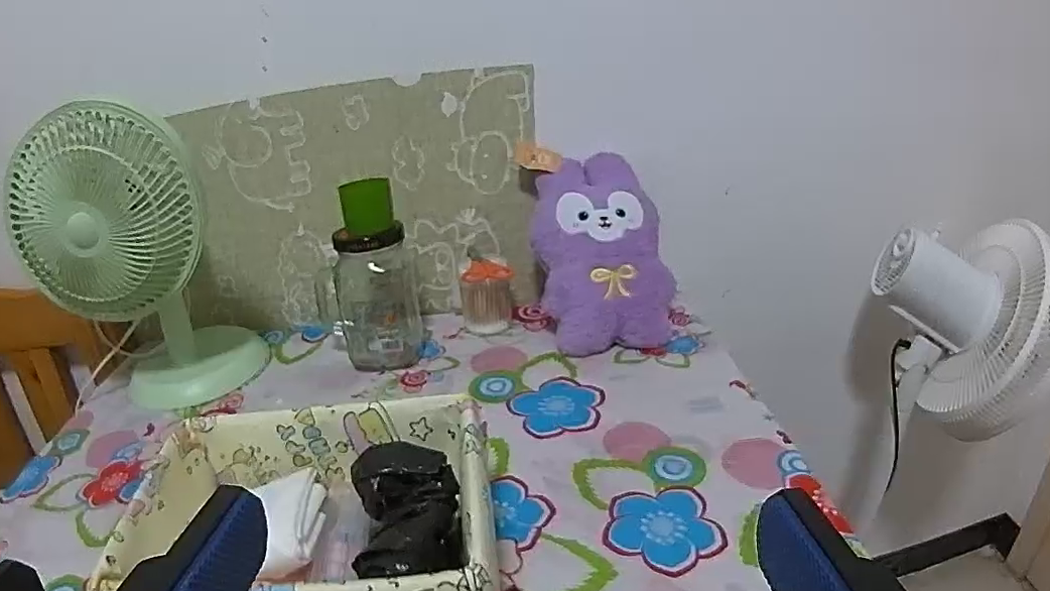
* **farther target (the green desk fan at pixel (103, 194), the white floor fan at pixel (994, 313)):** white floor fan
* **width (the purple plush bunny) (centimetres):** 12.0
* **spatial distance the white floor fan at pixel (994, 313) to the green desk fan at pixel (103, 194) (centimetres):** 92.8
